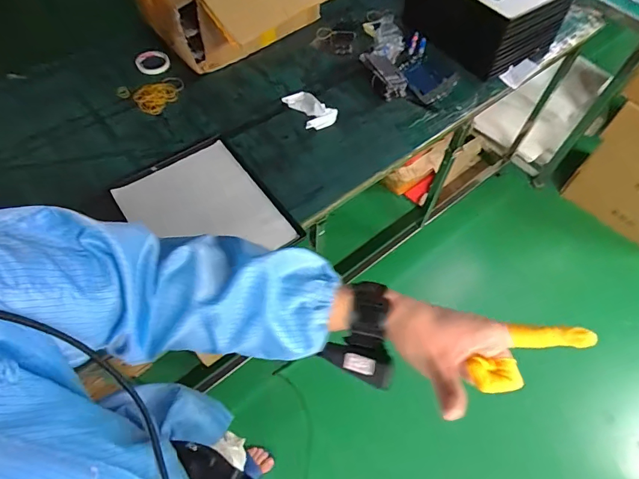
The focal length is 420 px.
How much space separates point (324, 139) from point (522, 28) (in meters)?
0.614

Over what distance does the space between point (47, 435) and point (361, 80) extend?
3.636 feet

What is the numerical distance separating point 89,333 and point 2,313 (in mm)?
83

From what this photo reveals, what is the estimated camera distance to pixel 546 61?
129.1 cm

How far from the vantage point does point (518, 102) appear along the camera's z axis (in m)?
1.712

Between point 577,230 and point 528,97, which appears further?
point 577,230

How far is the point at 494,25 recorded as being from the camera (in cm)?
117.3

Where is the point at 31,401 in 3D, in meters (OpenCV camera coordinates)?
(-0.187, 0.105, 0.270)

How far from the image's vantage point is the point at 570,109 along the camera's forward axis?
166.4cm

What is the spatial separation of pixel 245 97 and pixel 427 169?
1003 mm

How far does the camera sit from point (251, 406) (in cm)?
156.3

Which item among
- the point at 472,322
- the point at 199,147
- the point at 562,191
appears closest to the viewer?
the point at 472,322

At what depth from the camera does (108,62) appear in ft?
3.941

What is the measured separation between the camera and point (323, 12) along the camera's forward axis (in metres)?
1.398

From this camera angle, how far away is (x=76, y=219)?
14.31 inches

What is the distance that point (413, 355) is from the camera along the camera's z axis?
36.5cm

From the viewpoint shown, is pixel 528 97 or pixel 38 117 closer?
pixel 38 117

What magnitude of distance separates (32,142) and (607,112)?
6.353ft

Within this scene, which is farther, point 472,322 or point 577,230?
point 577,230

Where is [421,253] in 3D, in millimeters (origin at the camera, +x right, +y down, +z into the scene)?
(486, 65, 1981)

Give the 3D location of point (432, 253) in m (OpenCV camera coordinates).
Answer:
(0.537, 0.067, 1.969)

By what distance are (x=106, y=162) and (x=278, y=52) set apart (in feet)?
2.025

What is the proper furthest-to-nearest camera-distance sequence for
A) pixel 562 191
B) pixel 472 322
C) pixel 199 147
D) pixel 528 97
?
pixel 562 191 → pixel 528 97 → pixel 199 147 → pixel 472 322
